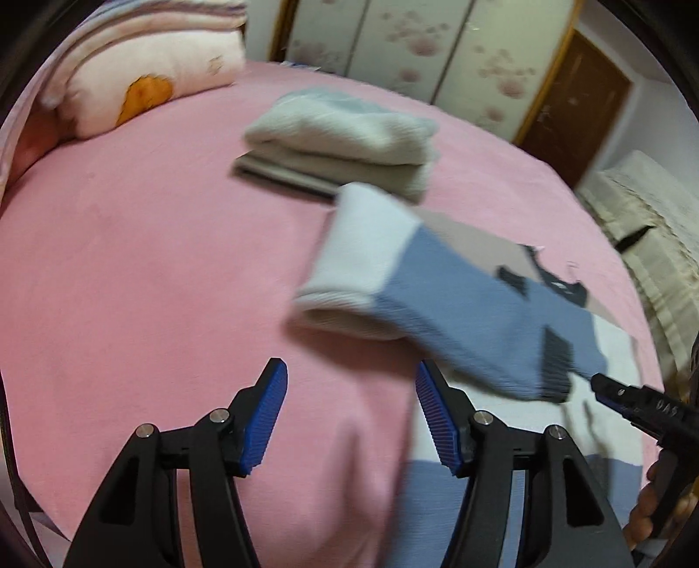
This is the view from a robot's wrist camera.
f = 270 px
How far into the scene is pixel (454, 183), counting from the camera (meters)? Roughly 0.442 meters
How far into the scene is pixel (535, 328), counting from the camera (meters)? Roughly 0.223 meters
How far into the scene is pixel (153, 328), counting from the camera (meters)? Roughly 0.157 meters
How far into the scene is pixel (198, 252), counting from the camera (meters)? Roughly 0.212 meters
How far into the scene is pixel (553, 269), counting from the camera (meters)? Roughly 0.347 meters
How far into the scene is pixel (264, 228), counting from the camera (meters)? Roughly 0.250 meters
